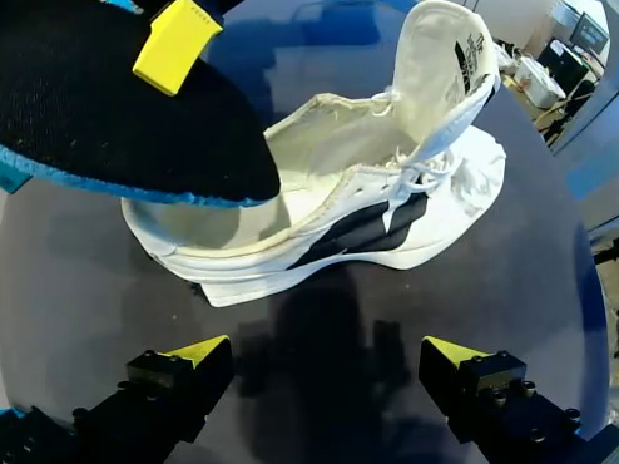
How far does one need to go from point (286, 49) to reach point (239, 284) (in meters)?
0.323

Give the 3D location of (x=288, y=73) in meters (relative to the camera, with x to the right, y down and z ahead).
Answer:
(-0.029, -0.199, 0.290)

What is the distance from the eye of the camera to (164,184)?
6.3 cm

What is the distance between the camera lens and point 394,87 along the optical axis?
12.5 centimetres

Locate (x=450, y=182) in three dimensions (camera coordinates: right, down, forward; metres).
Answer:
(0.095, -0.034, 0.160)

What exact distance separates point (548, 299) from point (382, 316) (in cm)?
19.4

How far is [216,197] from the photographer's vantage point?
0.077 metres

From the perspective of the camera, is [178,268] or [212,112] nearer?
[212,112]

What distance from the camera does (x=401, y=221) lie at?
0.160 meters

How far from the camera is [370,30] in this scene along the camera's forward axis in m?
0.333

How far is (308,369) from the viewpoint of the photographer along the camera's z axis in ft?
0.599

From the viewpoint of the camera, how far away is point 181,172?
6.8cm

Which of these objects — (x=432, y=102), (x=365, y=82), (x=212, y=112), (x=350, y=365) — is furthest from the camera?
(x=365, y=82)

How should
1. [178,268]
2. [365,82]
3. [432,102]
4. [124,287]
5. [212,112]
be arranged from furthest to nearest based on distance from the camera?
[365,82]
[124,287]
[178,268]
[432,102]
[212,112]

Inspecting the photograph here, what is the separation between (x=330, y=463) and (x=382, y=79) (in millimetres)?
409

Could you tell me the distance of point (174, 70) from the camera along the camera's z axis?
0.074 metres

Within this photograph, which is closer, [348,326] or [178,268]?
[178,268]

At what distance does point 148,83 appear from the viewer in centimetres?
6.8

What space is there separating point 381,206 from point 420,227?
0.164ft

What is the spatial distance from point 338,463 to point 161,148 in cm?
23.7

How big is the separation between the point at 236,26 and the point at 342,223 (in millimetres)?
439

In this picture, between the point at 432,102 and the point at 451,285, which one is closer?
the point at 432,102

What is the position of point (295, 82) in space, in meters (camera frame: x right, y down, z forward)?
(-0.020, -0.181, 0.283)
